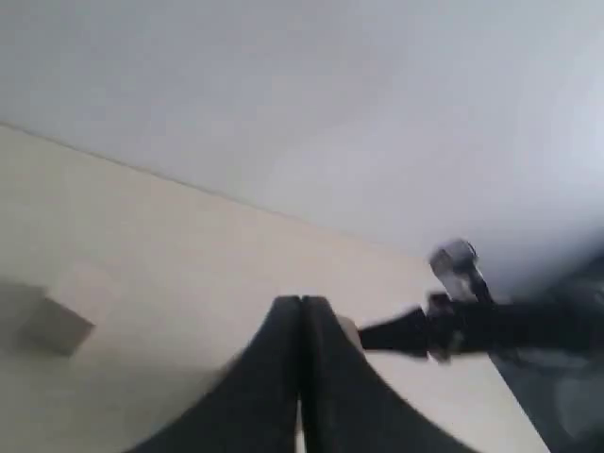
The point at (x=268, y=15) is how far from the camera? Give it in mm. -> 515 millimetres or so.
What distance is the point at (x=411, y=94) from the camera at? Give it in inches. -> Approximately 26.5 inches.
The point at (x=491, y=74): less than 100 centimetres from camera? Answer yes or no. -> yes
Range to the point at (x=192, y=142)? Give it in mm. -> 621 millimetres.
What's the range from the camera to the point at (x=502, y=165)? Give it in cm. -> 87.0 centimetres, roughly.
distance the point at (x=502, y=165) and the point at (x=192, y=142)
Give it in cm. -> ~57.8 centimetres
